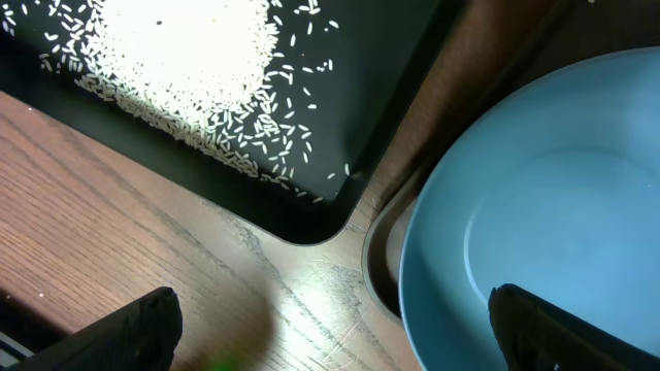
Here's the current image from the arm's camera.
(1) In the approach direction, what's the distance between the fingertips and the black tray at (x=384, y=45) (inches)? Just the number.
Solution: 5.1
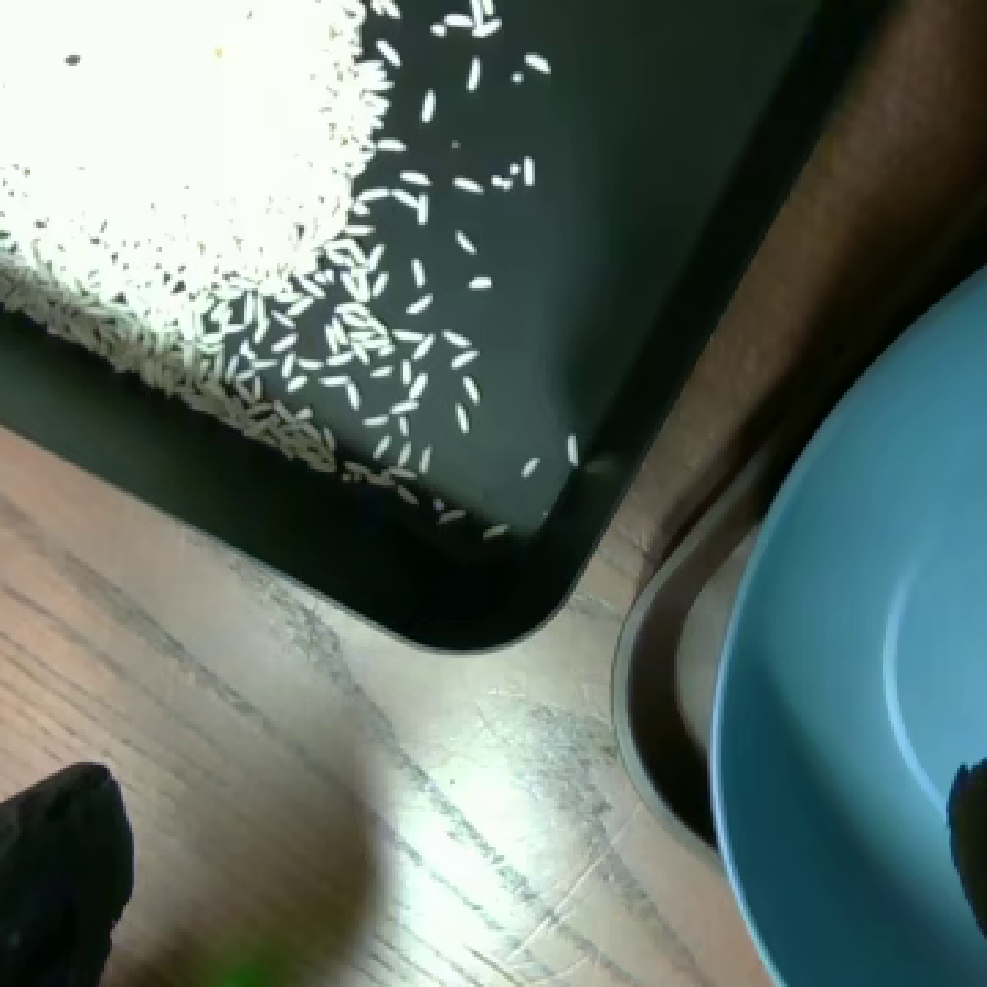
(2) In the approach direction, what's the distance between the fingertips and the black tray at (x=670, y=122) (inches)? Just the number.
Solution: 5.1
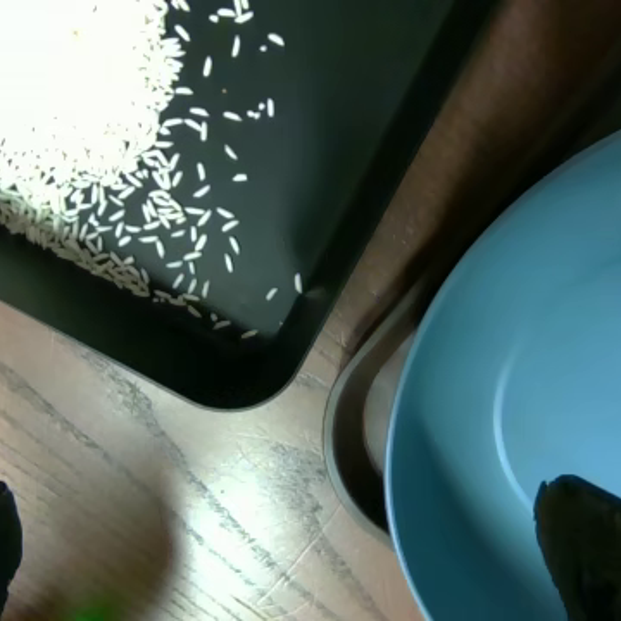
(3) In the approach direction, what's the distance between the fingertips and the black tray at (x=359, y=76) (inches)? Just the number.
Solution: 5.1
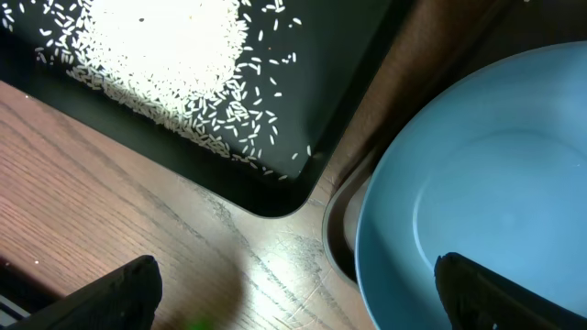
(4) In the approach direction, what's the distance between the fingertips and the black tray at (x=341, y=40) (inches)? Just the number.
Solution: 5.1
